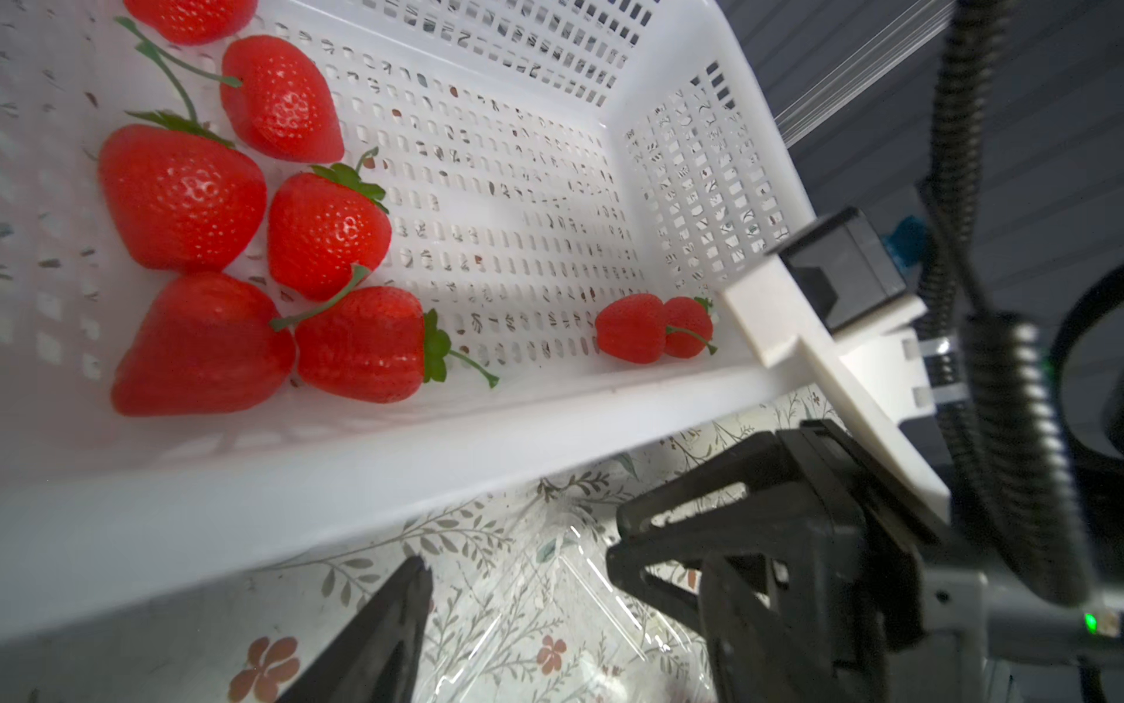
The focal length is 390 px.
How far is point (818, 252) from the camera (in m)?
0.110
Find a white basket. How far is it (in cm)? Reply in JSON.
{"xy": [587, 171], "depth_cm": 29.9}
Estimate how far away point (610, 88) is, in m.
0.306
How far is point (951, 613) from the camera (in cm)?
9.8
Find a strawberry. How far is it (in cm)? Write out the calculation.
Position in the image: (208, 359)
Edge pixels: (199, 273), (205, 413)
Apparent size = sqrt((205 - 199)**2 + (413 - 273)**2) = 140 px
Actual size ~ 3.9 cm
Distance = focal length * actual size / apparent size = 390 * 3.9 / 140 = 10.9 cm
